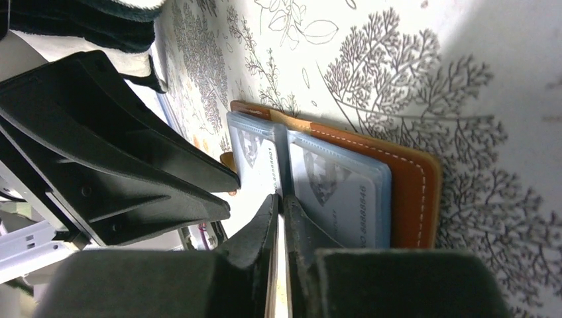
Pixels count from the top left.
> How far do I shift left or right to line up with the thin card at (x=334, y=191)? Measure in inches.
right: 0.8 in
